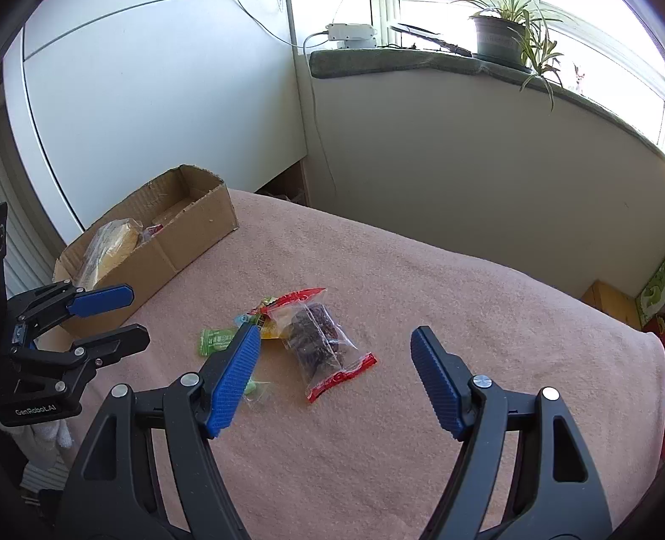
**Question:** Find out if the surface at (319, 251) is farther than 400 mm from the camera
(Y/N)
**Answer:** N.

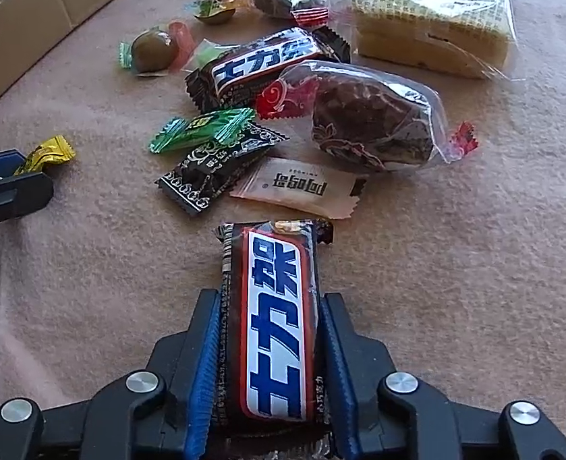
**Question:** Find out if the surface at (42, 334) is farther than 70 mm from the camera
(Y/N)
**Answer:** Y.

